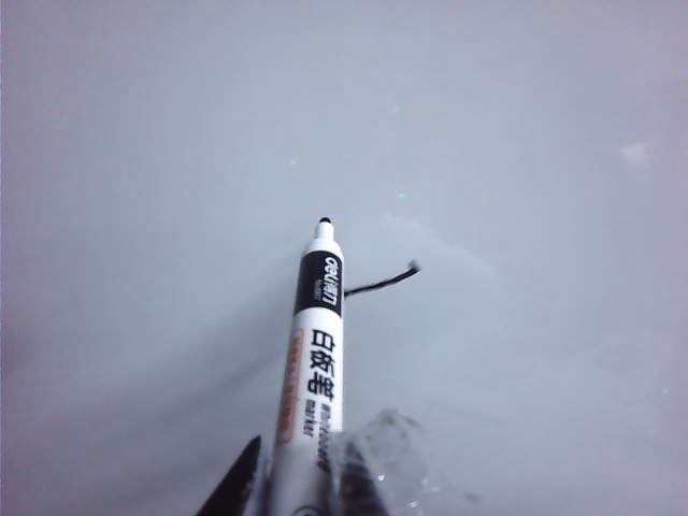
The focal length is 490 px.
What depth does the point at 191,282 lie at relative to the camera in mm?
249

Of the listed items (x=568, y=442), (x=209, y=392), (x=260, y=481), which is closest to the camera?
(x=260, y=481)

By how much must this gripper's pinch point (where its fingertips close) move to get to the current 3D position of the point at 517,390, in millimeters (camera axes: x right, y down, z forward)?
(75, 16, 99)

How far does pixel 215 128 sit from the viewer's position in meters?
0.23

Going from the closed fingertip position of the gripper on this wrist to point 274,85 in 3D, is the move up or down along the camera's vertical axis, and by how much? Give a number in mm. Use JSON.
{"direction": "up", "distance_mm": 112}

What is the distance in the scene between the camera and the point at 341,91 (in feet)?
0.67

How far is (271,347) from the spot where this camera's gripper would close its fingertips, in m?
0.15

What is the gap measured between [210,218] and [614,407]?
19.2 centimetres

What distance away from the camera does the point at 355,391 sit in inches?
8.77

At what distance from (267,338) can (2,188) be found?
0.17m

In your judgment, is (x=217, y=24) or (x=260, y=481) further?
(x=217, y=24)

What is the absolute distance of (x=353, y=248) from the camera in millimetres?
212

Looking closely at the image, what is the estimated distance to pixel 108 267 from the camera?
0.851ft

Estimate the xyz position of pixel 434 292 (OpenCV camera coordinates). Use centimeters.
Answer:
(3.5, 1.5, 20.1)

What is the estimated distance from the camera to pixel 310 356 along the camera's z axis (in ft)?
0.41

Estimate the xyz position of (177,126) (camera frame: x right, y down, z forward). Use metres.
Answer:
(-0.083, -0.063, 0.236)

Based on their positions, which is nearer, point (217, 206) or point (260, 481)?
point (260, 481)

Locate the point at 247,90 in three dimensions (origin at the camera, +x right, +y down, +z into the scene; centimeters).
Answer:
(-4.6, -7.4, 21.9)

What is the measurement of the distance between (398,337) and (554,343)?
0.06 metres

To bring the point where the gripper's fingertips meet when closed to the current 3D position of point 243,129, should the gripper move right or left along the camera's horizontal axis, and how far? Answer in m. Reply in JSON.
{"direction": "left", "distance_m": 0.040}

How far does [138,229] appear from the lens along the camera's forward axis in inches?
9.95

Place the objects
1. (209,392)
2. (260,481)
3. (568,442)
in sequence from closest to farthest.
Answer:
(260,481) < (568,442) < (209,392)

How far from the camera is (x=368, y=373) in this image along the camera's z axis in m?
0.22

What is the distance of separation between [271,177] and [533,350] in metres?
0.13

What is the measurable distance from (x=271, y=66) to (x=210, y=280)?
0.11 m

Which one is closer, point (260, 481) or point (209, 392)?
point (260, 481)

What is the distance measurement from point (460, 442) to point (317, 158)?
135 millimetres
